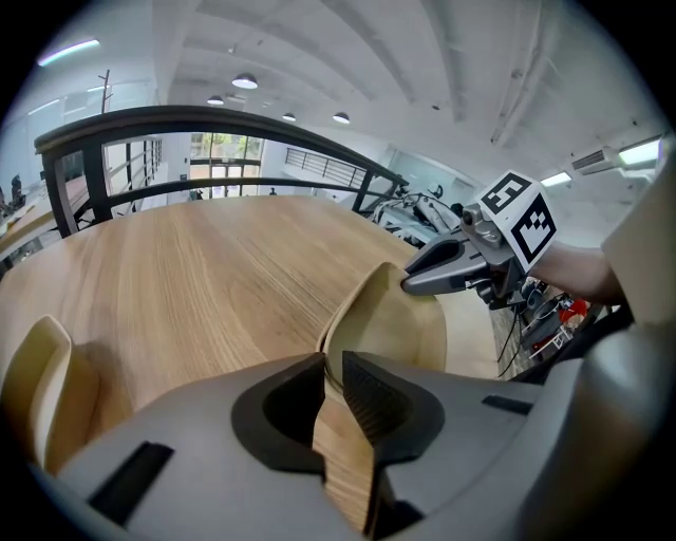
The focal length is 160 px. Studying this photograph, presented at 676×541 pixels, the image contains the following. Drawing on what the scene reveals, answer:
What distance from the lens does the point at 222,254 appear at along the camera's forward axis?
0.227 meters

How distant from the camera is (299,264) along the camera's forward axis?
270mm

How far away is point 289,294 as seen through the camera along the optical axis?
0.702ft

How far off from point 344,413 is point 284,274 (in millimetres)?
198

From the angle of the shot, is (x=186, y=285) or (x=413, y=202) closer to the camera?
(x=186, y=285)

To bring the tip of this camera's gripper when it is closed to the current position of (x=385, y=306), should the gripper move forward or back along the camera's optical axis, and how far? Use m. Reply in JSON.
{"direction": "forward", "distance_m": 0.080}

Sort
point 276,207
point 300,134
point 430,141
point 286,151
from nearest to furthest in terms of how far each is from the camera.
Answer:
point 276,207
point 300,134
point 430,141
point 286,151

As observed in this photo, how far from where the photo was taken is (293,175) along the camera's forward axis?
6.355 meters

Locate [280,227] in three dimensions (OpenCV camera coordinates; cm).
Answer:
(-12.7, -10.6, 35.1)

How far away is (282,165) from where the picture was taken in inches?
251.55

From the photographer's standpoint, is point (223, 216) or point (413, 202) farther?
point (413, 202)

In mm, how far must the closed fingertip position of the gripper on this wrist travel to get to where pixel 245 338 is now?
110

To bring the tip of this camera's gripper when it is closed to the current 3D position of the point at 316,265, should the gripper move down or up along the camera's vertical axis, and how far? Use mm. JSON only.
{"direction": "up", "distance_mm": 67}

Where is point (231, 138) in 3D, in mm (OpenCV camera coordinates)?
(-3929, -5119, 4335)

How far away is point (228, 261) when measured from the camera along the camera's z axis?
0.722 ft

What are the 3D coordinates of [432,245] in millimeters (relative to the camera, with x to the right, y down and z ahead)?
(138, -40, 204)

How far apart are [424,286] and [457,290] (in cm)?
4.0

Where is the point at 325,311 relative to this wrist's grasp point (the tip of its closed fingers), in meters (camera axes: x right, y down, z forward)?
(-0.021, -0.002, 0.102)

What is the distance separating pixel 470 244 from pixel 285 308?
24.1 centimetres

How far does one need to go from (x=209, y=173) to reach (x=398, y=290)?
780.0 cm

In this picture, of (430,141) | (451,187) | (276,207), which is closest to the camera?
(276,207)

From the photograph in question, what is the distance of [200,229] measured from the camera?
25.3 cm

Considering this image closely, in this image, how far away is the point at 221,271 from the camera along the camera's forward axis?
202 millimetres

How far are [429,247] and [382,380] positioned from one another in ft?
0.654

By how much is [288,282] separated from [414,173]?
254.11 inches

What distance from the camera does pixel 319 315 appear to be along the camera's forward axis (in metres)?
0.203

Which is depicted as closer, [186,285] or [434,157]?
[186,285]
